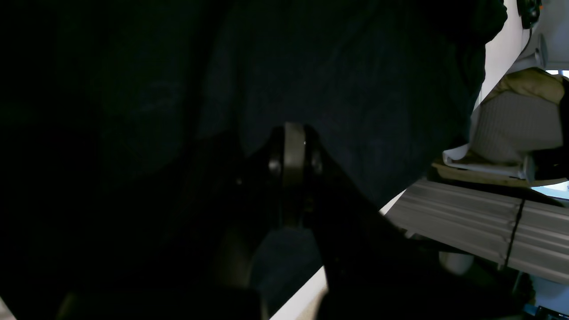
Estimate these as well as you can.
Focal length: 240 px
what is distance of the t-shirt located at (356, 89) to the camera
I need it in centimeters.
Around 22.7 cm.
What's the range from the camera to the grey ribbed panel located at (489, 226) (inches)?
11.3 in.
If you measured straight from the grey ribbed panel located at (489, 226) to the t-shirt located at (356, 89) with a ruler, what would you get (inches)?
Roughly 9.3 in in a straight line.
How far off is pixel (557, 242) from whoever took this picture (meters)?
It's roughly 0.243 m from the lens.
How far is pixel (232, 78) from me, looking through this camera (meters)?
Estimated at 0.156 m.
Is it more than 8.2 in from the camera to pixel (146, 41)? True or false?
false
